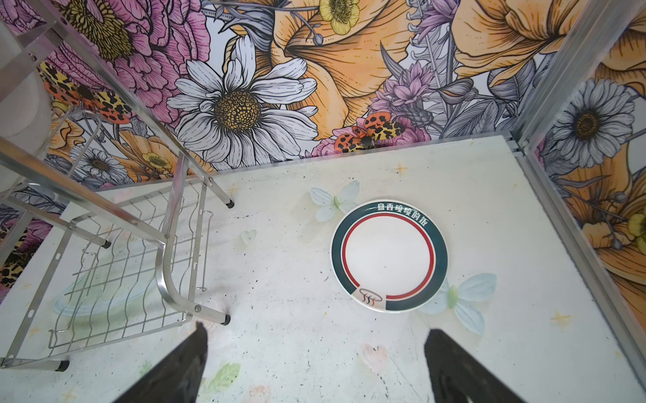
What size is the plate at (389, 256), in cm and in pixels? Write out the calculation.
Real span ≈ 17.9 cm
Edges: (330, 255), (447, 255)
Span in the image = 447 − 330 = 117 px
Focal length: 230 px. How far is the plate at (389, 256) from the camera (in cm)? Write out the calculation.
Distance from the camera = focal length × real span / span in the image = 230 × 17.9 / 117 = 35.2 cm
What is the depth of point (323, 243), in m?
0.41
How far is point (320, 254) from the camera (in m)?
0.41
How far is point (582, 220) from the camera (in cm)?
37.7
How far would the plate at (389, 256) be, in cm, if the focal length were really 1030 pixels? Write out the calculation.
Distance from the camera = focal length × real span / span in the image = 1030 × 17.9 / 117 = 157.6 cm
